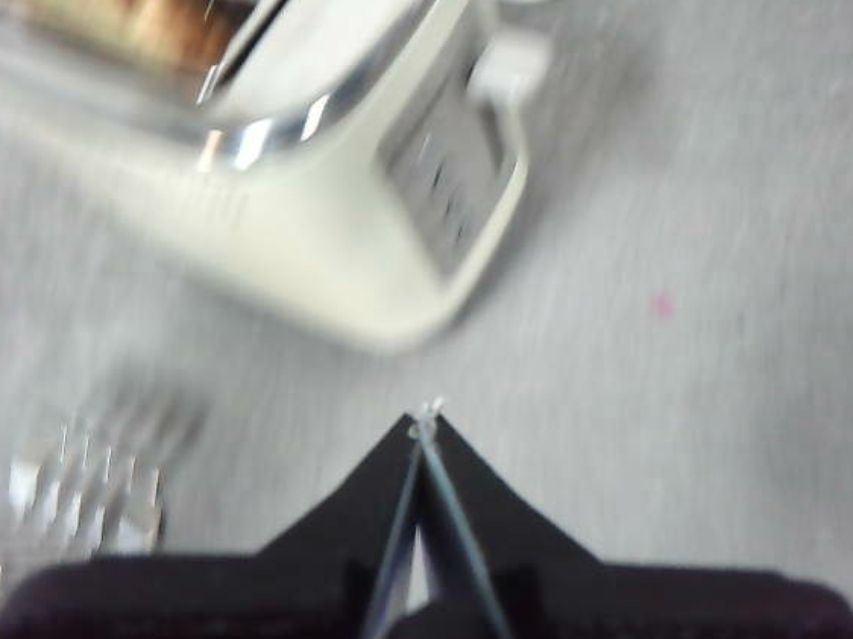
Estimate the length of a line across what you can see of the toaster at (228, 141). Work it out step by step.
Real size ≈ 23.0 cm
Edges: (38, 141), (524, 141)
Size in the image = 524 − 38 = 486 px
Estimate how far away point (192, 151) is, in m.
0.233
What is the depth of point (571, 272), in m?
0.371
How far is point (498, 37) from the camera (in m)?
0.282
